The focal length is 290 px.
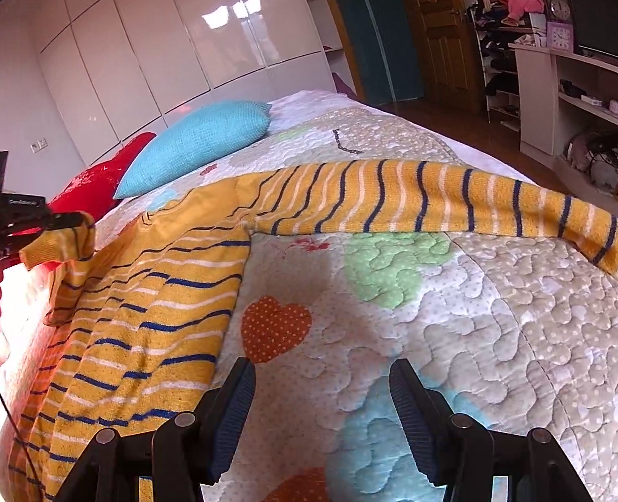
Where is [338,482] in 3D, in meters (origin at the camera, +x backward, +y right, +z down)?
(-0.102, 0.013, 0.108)

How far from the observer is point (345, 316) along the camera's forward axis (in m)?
0.181

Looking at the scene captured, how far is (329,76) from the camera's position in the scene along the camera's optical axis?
1908mm

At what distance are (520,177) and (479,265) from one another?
16.0 centimetres

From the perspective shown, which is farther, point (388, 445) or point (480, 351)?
point (480, 351)

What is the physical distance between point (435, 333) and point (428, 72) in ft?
10.555

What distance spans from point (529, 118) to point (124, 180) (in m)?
1.799

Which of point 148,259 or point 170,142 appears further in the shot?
point 170,142

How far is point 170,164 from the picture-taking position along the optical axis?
615mm

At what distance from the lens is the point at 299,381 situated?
0.507ft

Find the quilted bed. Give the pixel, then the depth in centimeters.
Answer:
[490,322], 14.1 centimeters

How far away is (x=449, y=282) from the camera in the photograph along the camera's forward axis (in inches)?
6.85

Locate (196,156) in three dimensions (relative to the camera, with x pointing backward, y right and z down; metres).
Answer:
(-0.618, -0.263, -0.227)

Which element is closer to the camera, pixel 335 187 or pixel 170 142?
pixel 335 187

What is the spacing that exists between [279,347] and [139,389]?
11.7cm

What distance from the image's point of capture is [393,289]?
0.608 feet

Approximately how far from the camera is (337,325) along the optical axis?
17.8 centimetres

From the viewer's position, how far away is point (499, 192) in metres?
0.177
